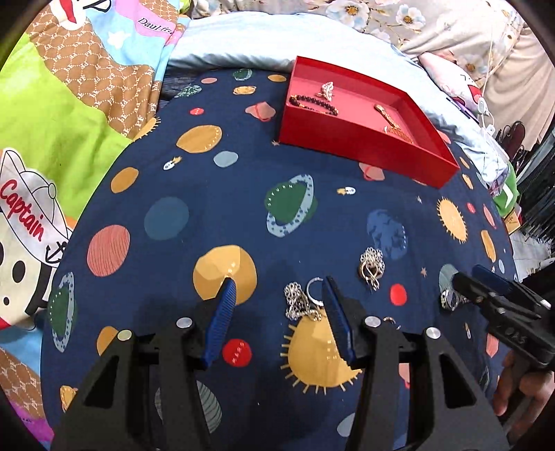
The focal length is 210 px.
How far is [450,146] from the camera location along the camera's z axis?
34.8 cm

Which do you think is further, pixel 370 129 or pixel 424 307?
pixel 370 129

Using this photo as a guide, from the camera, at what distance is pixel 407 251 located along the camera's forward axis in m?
0.183

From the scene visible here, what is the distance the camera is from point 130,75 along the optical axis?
0.241m

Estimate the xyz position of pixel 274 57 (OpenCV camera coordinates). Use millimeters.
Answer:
(-5, -325, 320)

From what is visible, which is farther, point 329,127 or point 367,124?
point 367,124

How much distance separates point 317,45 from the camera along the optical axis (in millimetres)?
428

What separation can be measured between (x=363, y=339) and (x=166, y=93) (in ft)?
1.849

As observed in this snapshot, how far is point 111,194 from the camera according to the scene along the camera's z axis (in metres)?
0.165

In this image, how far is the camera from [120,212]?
157mm

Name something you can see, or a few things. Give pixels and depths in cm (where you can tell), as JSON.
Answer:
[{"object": "bed", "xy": [243, 180], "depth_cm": 19.3}, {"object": "silver chain", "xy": [298, 302]}, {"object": "bracelet", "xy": [312, 102]}, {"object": "red tray", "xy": [364, 149], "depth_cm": 21.5}]

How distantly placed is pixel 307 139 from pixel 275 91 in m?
0.155

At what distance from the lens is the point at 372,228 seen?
0.188 meters

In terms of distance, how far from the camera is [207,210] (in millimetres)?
171

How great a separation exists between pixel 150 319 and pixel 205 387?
0.197 feet

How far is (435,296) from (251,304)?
0.178 m

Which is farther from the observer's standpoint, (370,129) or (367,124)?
(367,124)

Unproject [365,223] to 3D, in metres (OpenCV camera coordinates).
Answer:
(0.083, -0.002, 0.190)
